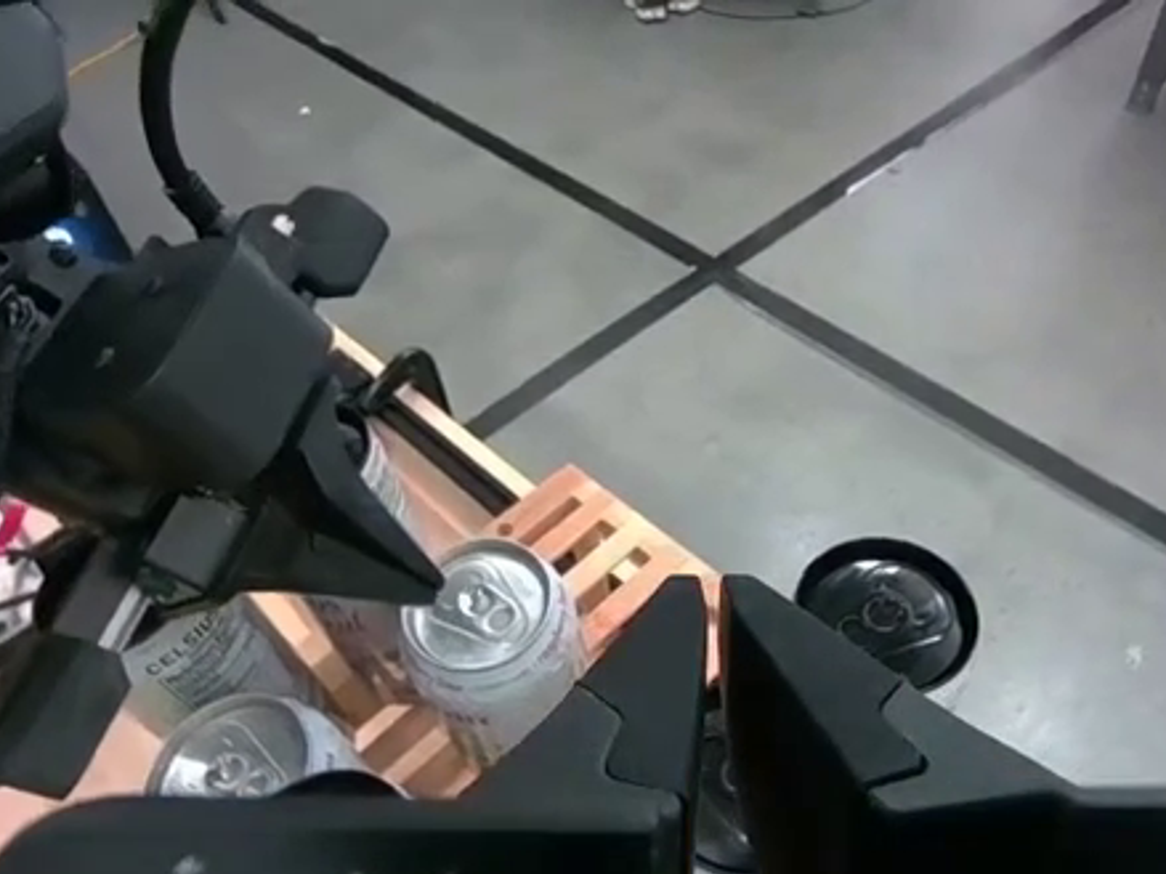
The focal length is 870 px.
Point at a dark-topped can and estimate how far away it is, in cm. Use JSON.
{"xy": [888, 612], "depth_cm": 26.0}
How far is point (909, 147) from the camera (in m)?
2.48
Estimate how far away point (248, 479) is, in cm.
19.4
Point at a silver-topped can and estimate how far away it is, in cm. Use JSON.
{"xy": [487, 633], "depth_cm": 30.1}
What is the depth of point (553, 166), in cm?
256.5
